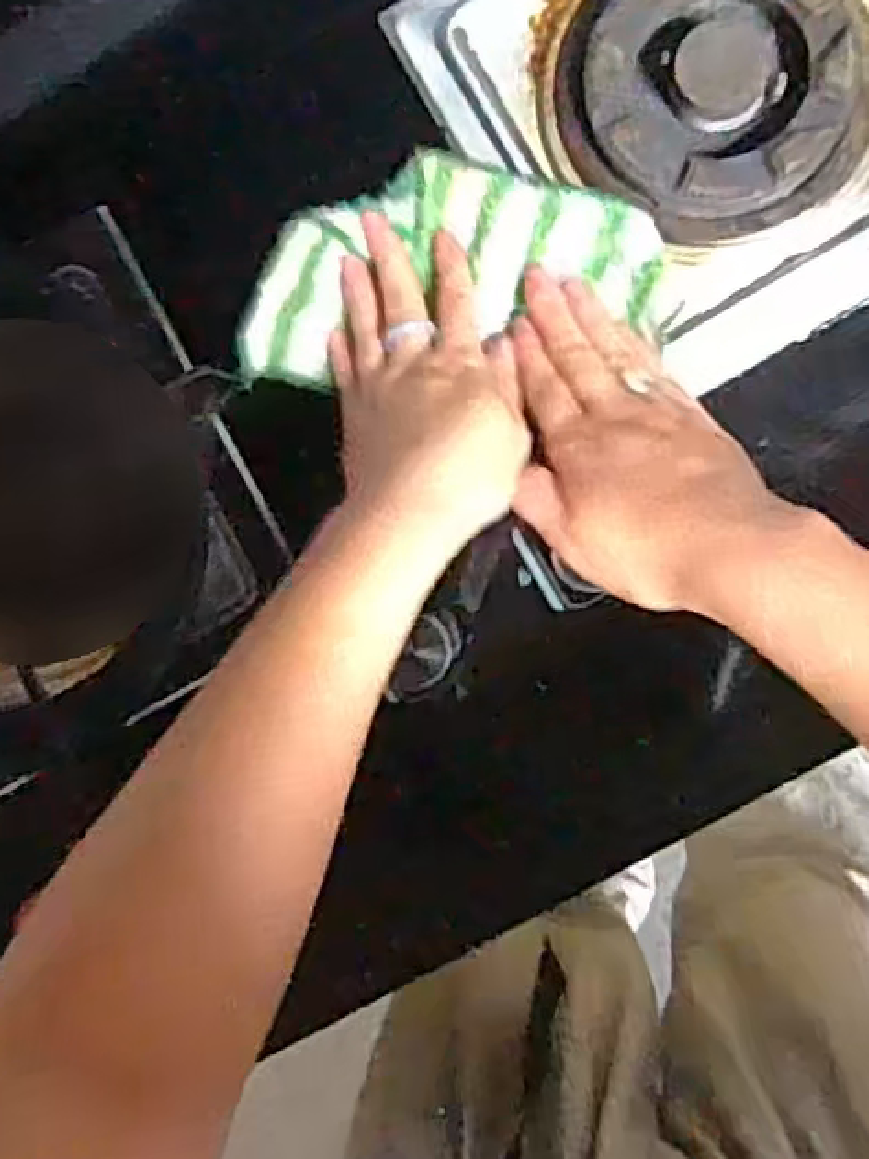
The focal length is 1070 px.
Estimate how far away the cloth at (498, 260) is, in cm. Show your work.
Edge pixels: (235, 335), (670, 265)
Real size ~ 20.7 cm
Size in the image = sqrt((670 - 235)**2 + (335 - 265)**2) = 441 px
Depth = focal length * real size / size in the image = 1070 * 20.7 / 441 = 50.2 cm
